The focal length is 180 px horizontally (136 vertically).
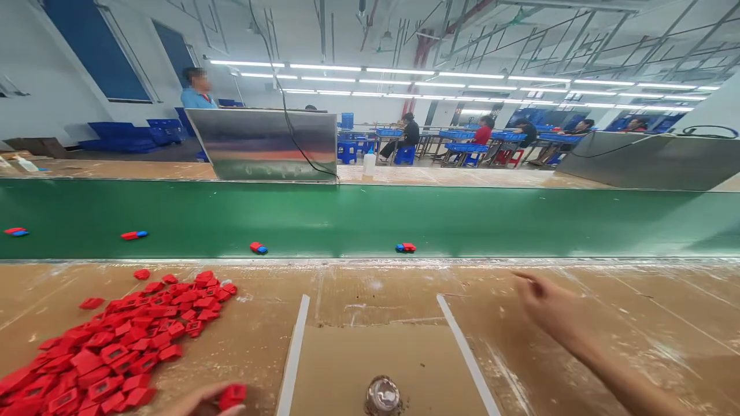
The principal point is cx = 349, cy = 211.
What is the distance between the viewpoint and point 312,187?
1.003 m

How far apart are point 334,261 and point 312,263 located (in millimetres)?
52

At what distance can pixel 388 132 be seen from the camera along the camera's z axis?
10.892 feet

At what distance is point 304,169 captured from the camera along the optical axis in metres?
0.926

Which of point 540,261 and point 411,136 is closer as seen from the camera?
point 540,261

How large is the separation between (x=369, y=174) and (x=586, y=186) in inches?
59.76

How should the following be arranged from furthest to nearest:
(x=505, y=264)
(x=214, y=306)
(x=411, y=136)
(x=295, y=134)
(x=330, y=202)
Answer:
(x=411, y=136) > (x=330, y=202) > (x=295, y=134) > (x=505, y=264) > (x=214, y=306)

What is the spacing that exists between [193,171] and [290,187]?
26.47 inches

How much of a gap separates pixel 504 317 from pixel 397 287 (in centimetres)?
20.9

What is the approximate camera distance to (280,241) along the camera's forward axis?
4.241ft

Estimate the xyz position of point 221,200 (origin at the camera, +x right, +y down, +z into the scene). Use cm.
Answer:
(-71.4, -8.4, 102.9)

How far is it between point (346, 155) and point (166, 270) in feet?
11.752

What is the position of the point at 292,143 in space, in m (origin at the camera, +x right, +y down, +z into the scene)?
(-0.252, -0.403, 0.827)

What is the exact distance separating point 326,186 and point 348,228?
417mm

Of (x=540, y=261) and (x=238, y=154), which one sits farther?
(x=238, y=154)

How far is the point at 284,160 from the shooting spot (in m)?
0.895

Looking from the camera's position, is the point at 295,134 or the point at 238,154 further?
the point at 238,154

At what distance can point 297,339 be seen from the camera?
0.996ft

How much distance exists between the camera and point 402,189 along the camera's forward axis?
3.302 ft

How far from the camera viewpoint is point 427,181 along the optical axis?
1.048 m

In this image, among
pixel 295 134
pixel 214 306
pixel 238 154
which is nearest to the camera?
pixel 214 306

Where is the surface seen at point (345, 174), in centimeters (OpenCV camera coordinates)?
(-2.0, -30.1, 112.4)

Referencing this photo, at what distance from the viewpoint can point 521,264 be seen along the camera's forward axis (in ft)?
1.617
